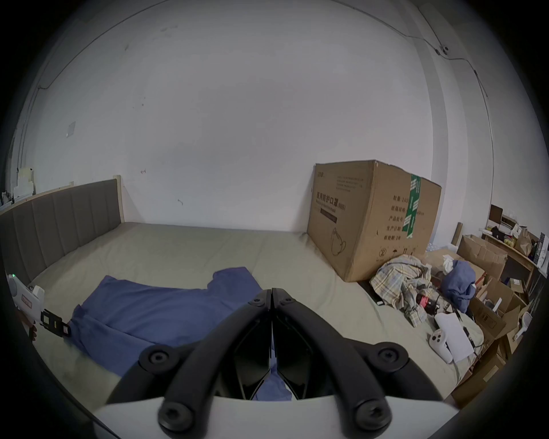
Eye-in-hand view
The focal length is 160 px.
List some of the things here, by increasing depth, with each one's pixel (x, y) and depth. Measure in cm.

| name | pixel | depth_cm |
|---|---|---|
| plaid shirt | [398, 282] | 46.2 |
| large cardboard box | [364, 215] | 54.0 |

